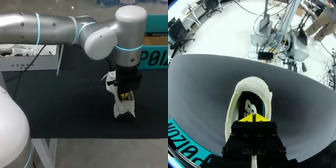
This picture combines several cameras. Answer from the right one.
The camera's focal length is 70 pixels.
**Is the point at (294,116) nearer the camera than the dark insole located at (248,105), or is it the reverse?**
the dark insole located at (248,105)

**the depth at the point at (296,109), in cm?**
approx. 18.5 cm

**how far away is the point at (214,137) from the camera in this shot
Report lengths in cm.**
approx. 18.3 cm

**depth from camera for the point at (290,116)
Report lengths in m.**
approx. 0.182 m

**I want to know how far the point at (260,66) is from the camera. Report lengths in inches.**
approx. 8.4 in

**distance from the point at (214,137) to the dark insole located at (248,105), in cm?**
approx. 20.7 cm

